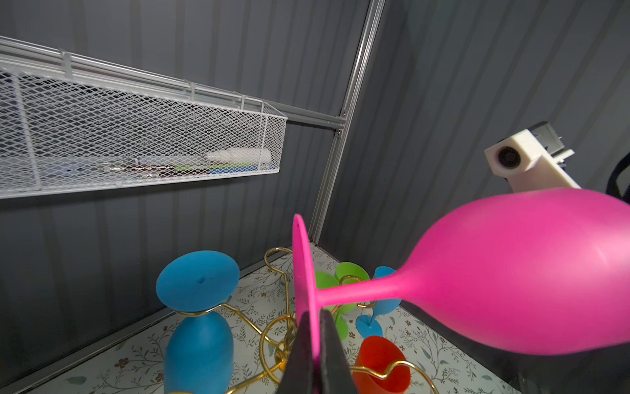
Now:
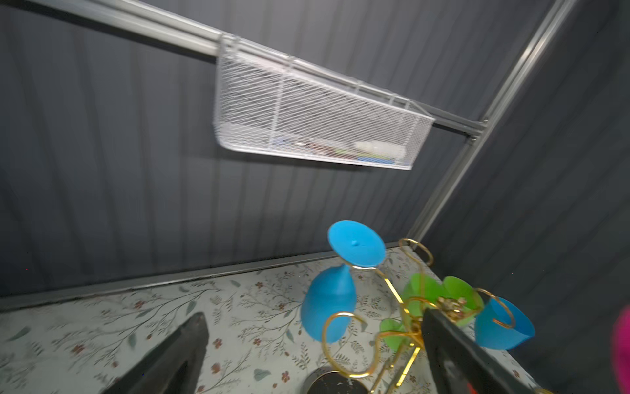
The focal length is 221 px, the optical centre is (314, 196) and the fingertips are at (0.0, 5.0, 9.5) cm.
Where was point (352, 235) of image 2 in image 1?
[194, 270]
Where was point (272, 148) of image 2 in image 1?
[60, 183]
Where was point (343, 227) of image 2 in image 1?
[181, 265]
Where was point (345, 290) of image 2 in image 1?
[214, 340]
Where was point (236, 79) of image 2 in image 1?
out of view
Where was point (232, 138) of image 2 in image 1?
out of view
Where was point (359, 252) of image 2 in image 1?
[204, 291]
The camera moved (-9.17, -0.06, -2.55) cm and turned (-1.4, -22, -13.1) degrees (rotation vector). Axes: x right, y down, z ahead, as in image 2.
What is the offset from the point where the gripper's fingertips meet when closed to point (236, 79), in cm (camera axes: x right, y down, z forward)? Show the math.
Match in image 1: out of view, so can't triangulate
Estimated depth ≈ 26.4 cm
Right of the camera ≈ -9.4 cm
Down from the camera ≈ -13.1 cm
Offset = (right, down, depth) - fingertips = (-9.4, -13.1, 26.4) - (0.0, 5.0, 9.5) = (-9.4, -18.1, 16.9) cm
Between the fingers? no
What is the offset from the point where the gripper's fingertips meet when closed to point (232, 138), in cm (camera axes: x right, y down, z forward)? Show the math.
Match in image 1: out of view, so can't triangulate
Estimated depth ≈ 29.7 cm
Right of the camera ≈ -11.1 cm
Down from the camera ≈ -7.4 cm
Offset = (right, down, depth) - fingertips = (-11.1, -7.4, 29.7) - (0.0, 5.0, 9.5) = (-11.1, -12.4, 20.2) cm
Between the fingers? no
